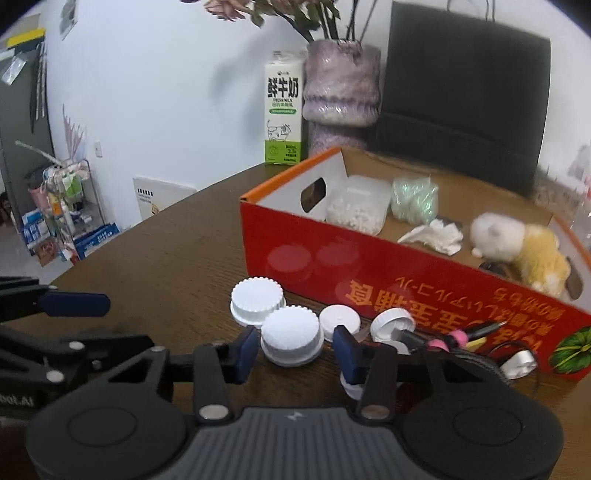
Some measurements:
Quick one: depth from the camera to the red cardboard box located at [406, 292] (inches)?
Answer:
6.5 in
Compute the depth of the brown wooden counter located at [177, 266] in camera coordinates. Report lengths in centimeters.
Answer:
24.6 cm
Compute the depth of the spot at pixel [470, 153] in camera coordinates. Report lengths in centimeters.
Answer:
31.5 cm
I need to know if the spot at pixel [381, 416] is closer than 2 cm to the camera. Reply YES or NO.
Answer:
NO
